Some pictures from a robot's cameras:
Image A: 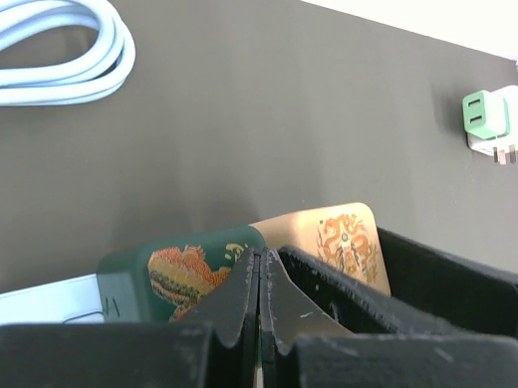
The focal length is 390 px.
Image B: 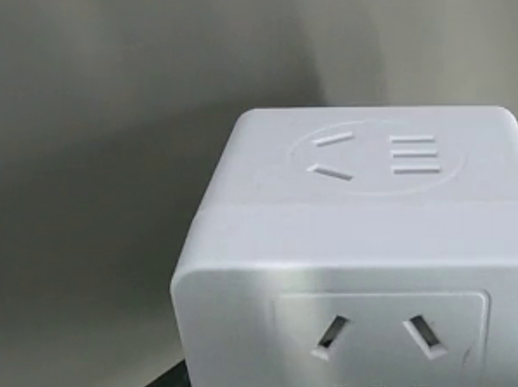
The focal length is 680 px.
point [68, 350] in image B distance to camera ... 14.6 cm
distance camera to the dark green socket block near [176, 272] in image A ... 13.4 cm
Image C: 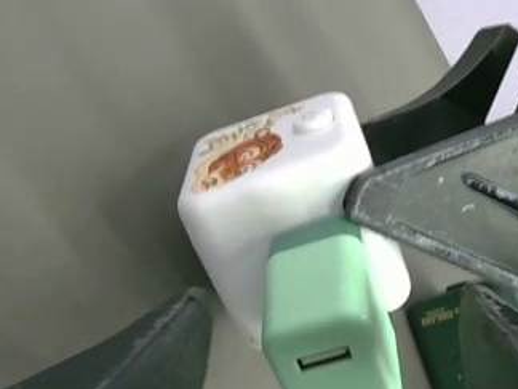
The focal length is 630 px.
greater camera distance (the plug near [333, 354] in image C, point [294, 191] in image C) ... point [294, 191] in image C
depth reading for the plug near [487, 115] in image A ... 38.6 cm
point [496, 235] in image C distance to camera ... 18.1 cm
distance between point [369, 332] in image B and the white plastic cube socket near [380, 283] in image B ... 0.9 cm
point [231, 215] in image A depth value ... 25.2 cm
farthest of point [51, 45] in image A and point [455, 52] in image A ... point [455, 52] in image A
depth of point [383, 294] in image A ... 13.4 cm
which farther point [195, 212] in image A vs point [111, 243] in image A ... point [195, 212] in image A
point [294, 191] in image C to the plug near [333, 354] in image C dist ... 4.7 cm
